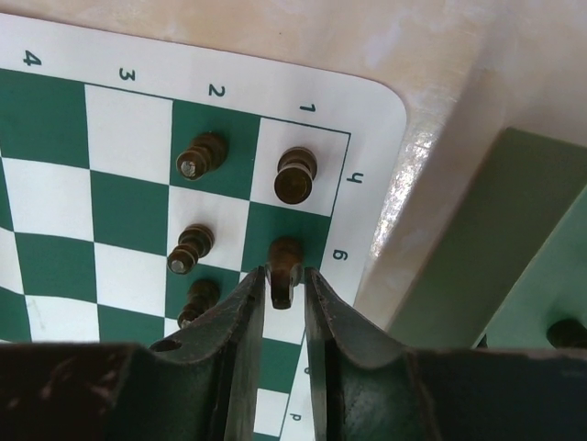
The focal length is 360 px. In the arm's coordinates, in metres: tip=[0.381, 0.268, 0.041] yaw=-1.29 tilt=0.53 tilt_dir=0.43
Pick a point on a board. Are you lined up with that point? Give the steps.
Board: at (103, 107)
Where the gripper would land: (284, 272)
Gap right in the image ~ -0.079 m
Gap up in the image ~ 0.063 m
Image right, in the arm's axes = (cos(yaw), sin(yaw)) = (cos(-1.29), sin(-1.29)) = (0.277, -0.961)
Image up, in the arm's axes = (-sin(yaw), cos(yaw)) = (0.961, 0.277)
Move = gap right * image right + gap up * image up = -0.079 * (0.277, -0.961) + 0.063 * (0.961, 0.277) = (0.039, 0.093) m
Goal = tip + move = (0.381, 0.268) + (0.039, 0.093) = (0.420, 0.361) m
Distance to move = sqrt(0.039**2 + 0.093**2) = 0.101 m
Lined up (within 0.02 m)? 0.101 >= 0.02, so no
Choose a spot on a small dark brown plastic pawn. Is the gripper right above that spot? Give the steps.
Small dark brown plastic pawn: at (196, 239)
Where the gripper would land: (284, 272)
Gap right in the image ~ -0.040 m
Gap up in the image ~ 0.008 m
Image right, in the arm's axes = (cos(yaw), sin(yaw)) = (cos(-1.29), sin(-1.29)) = (0.277, -0.961)
Image up, in the arm's axes = (-sin(yaw), cos(yaw)) = (0.961, 0.277)
Move = gap right * image right + gap up * image up = -0.040 * (0.277, -0.961) + 0.008 * (0.961, 0.277) = (-0.003, 0.041) m
Goal = tip + move = (0.381, 0.268) + (-0.003, 0.041) = (0.378, 0.309) m
Distance to move = sqrt((-0.003)**2 + 0.041**2) = 0.041 m
Lined up (within 0.02 m)? 0.041 >= 0.02, so no
